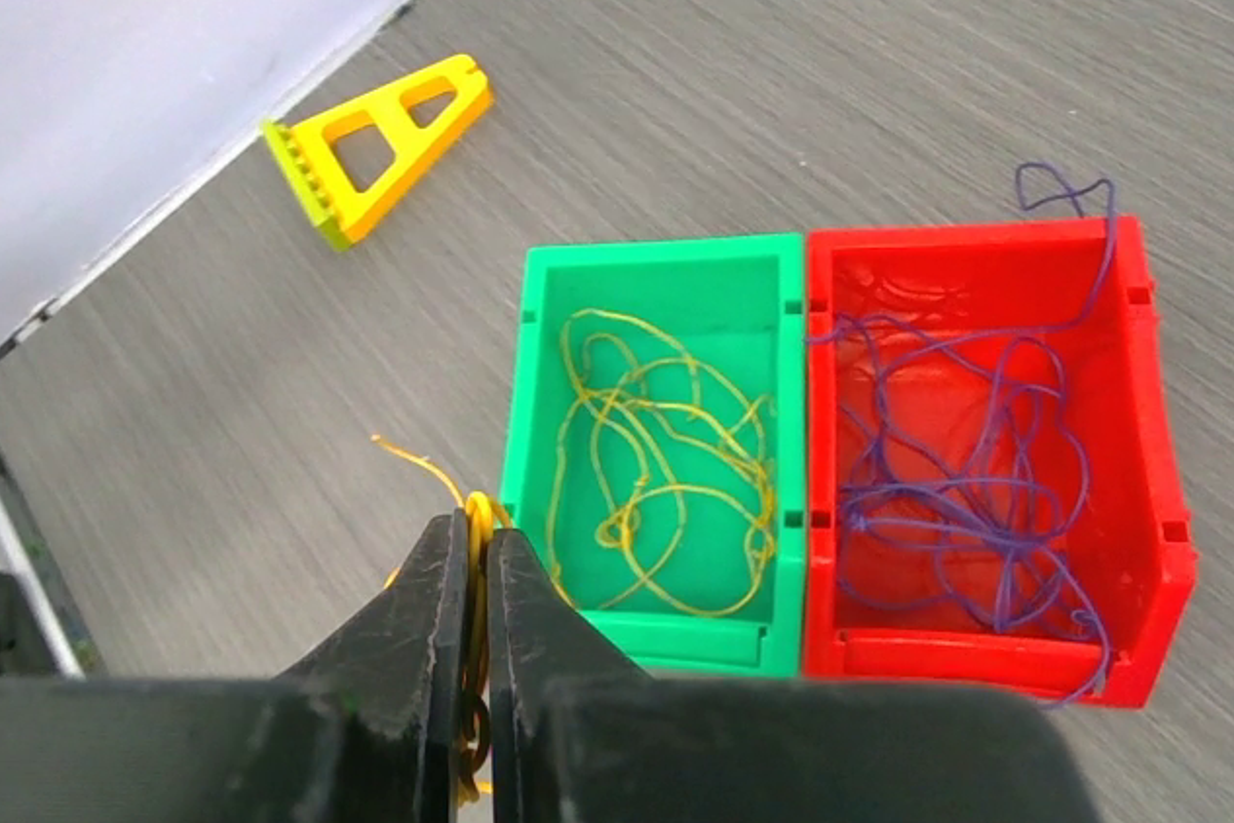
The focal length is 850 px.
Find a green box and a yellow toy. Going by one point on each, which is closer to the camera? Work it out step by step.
Green box: pixel (716, 287), depth ≈ 38.4 cm
Yellow toy: pixel (347, 209), depth ≈ 50.5 cm
Depths: 38.4 < 50.5
Closer: green box
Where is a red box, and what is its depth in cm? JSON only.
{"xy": [991, 275], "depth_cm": 34.3}
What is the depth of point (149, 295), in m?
0.553
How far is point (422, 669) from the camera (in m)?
0.083
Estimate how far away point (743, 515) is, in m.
0.395
